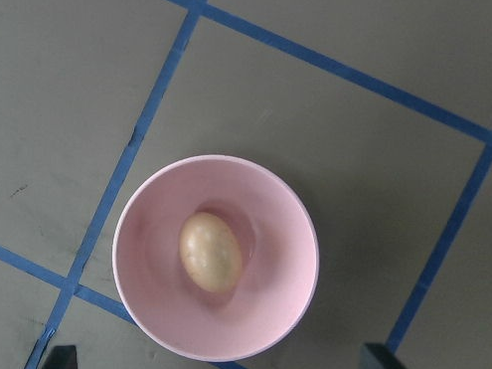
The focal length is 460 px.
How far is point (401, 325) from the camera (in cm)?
34.2
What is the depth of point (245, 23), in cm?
34.6
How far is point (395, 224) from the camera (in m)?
0.340
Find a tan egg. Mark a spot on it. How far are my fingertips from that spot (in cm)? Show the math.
Where the fingertips would meet: pixel (215, 354), depth: about 16.0 cm
Tan egg: pixel (209, 245), depth: about 33.3 cm
Forward = object depth - fingertip depth = 33.3 - 16.0 = 17.3 cm
Right of the fingertips: about 0.8 cm
Down from the fingertips: about -1.7 cm
Straight-line distance = sqrt(forward^2 + right^2 + down^2) = sqrt(17.3^2 + 0.8^2 + (-1.7)^2) = 17.4 cm
